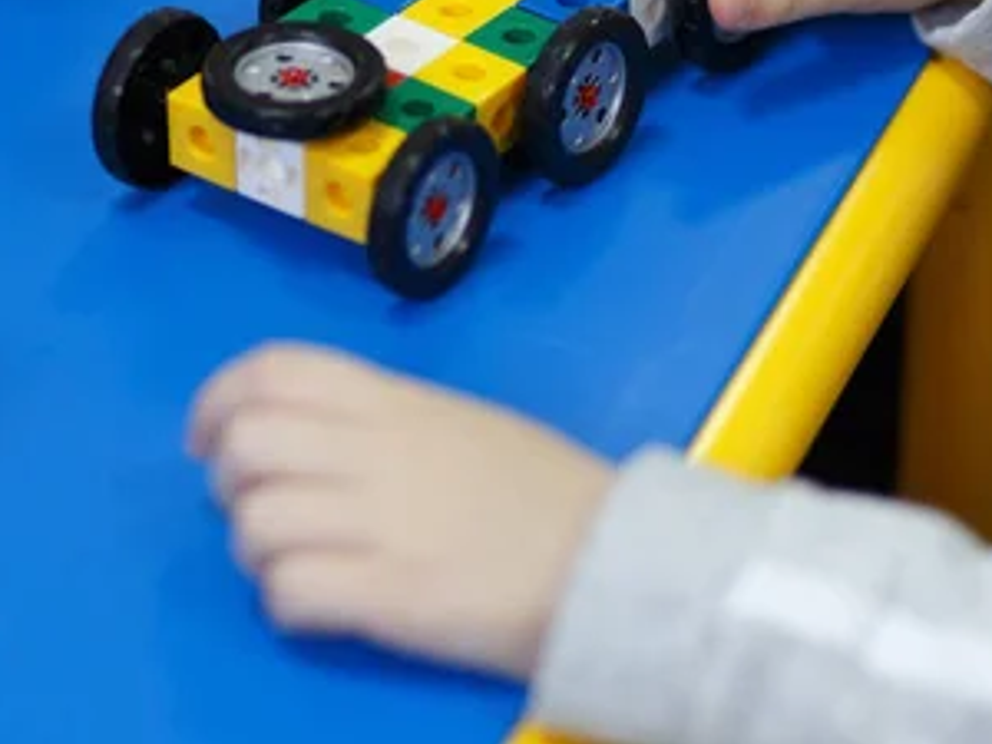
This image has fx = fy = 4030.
Please estimate the real-world length of the separate toy wheel piece seen at x=434, y=206, taking its longest visible dimension. Roughly is fine. 4 cm.
Give me the range from the camera to the separate toy wheel piece seen at x=434, y=206. Roughly is fine. 94 cm.
Could you estimate how far the toy car chassis seen at x=431, y=54 is from the camera? Roughly is fine. 98 cm.
Quick check: how far is the separate toy wheel piece seen at x=434, y=206 from the toy car chassis seen at x=431, y=54? Roughly is fine. 5 cm.
